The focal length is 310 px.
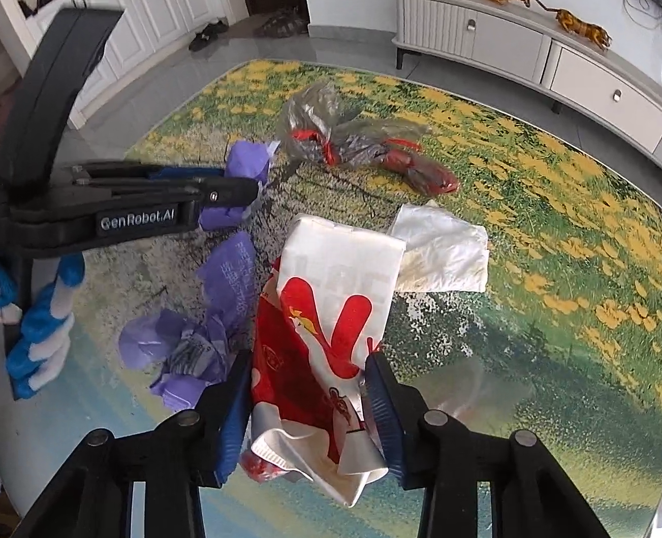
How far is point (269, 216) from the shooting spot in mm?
210

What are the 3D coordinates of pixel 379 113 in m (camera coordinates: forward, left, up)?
(0.263, -0.047, 0.144)

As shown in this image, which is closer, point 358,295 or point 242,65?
point 358,295

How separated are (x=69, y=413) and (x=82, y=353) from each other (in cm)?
4.8

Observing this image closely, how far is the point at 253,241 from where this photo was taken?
7.92 inches

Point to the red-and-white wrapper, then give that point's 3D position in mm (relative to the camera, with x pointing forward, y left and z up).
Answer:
(326, 313), at (122, 2, -17)

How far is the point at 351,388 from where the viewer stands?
0.108 m

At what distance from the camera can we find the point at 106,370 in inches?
6.38

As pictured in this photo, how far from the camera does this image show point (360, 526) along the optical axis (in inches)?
4.46

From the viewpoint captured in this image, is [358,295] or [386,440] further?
[358,295]

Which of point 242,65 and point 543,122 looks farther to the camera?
point 543,122

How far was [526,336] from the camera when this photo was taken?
0.153 metres

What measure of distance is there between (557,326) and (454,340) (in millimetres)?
72

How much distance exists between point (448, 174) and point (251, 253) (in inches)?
5.10

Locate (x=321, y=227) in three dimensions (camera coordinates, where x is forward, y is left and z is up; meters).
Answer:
(0.127, 0.004, 0.017)

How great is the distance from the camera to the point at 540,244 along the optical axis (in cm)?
18.2

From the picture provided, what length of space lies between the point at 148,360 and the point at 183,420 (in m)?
0.062

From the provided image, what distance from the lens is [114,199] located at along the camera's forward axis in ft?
0.308
